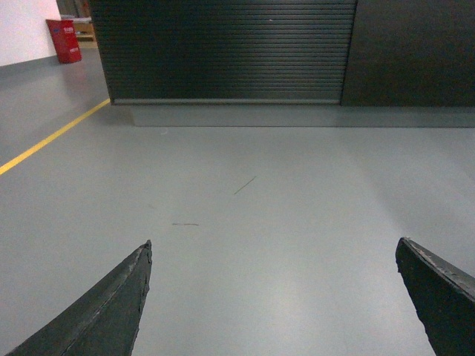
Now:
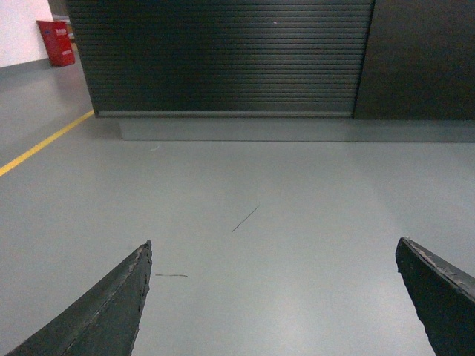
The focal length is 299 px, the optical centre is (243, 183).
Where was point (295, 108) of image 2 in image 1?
[289, 96]
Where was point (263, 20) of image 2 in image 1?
[261, 17]
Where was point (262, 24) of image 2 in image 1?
[259, 21]
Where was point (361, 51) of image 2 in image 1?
[346, 45]
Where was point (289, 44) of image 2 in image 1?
[283, 38]
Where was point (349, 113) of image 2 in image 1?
[337, 100]
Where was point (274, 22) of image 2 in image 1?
[270, 20]
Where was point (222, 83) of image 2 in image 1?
[224, 73]
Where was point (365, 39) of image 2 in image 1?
[350, 34]
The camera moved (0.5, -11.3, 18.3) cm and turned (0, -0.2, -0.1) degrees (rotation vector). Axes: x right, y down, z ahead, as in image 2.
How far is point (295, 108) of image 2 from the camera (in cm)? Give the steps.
In image 1: (289, 96)
Lens distortion: small
With the camera's turn undone = (289, 96) rotated by (0, 0.2, 0.1) degrees = (290, 96)
Shift in y = 96 − 108 = -12 px
Pixels from centre = 96 − 183 = -87 px
Depth = (focal length × move down − pixels from centre × move ahead) ÷ shift = (299 × (-11.3) − (-87) × 18.3) ÷ (-12) = (-3378.7 − (-1592.1)) ÷ (-12) = -1786.6 ÷ (-12) = 148.9 cm
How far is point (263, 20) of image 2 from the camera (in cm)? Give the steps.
In image 1: (261, 17)
Lens distortion: small
With the camera's turn undone = (261, 17) rotated by (0, 0.2, 0.1) degrees = (262, 17)
Shift in y = 17 − 20 = -3 px, too small to triangulate
Depth by eye ≈ 129.8 cm
